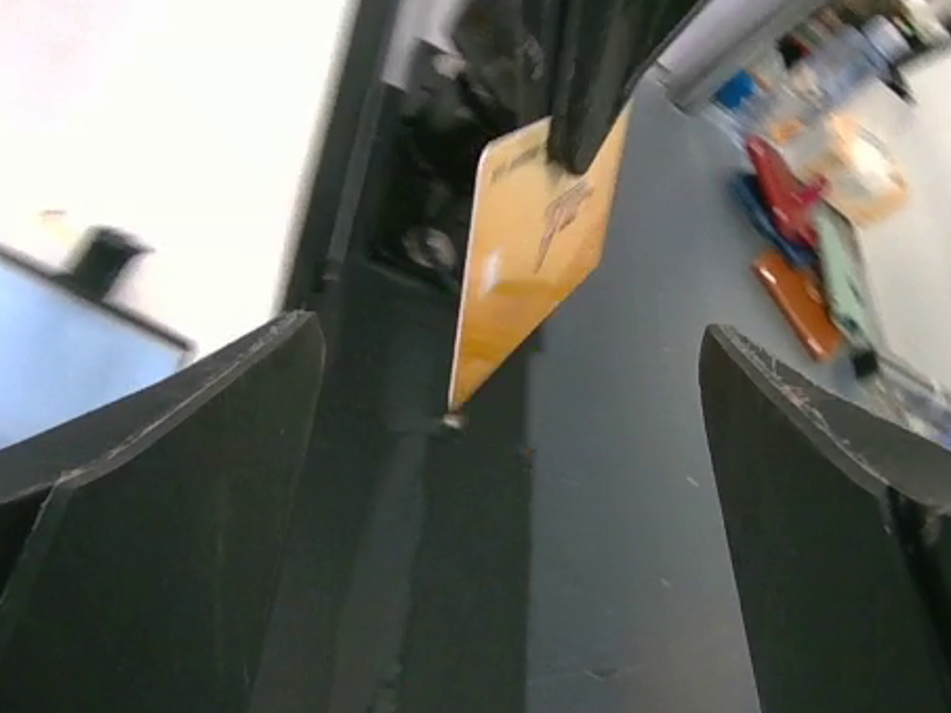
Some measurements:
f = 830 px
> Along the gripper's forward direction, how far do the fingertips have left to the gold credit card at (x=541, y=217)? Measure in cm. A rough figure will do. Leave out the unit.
3
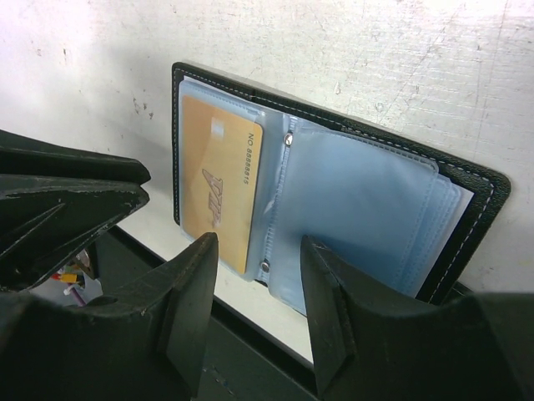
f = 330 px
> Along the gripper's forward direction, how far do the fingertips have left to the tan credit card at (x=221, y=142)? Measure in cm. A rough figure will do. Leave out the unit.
4
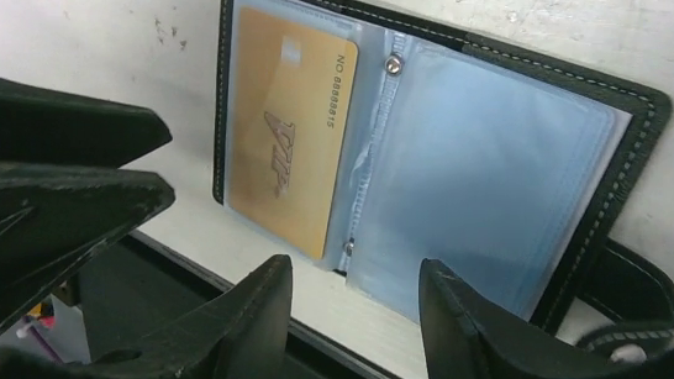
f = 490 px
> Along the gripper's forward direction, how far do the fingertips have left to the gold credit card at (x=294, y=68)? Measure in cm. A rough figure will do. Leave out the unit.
6
